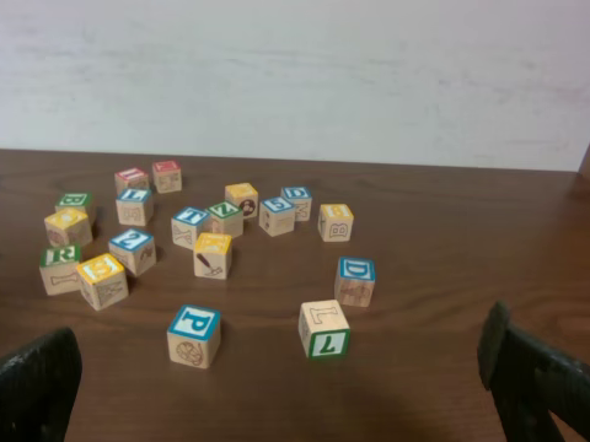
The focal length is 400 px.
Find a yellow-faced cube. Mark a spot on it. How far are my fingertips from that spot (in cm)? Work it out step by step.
Where the fingertips would meet: at (276, 365), depth: about 9.5 cm
Yellow-faced cube: at (102, 271), depth: about 32.1 cm
Ahead = object depth - fingertip depth = 32.1 - 9.5 = 22.6 cm
Right of the fingertips: about -14.1 cm
Down from the fingertips: about 0.8 cm
Straight-line distance = sqrt(ahead^2 + right^2 + down^2) = sqrt(22.6^2 + (-14.1)^2 + 0.8^2) = 26.6 cm
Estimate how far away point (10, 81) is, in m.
0.546
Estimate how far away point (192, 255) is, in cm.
39.8
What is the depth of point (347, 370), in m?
0.291
